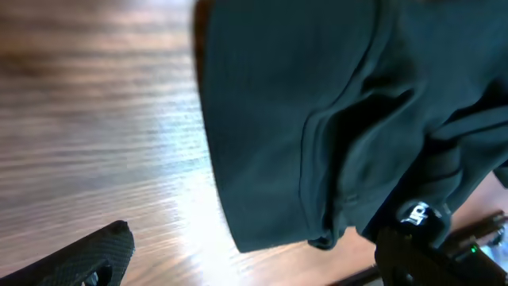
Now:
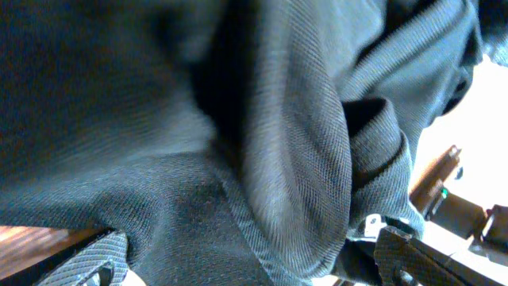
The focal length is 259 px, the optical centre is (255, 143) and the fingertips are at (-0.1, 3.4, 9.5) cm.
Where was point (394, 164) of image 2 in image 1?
[447, 178]
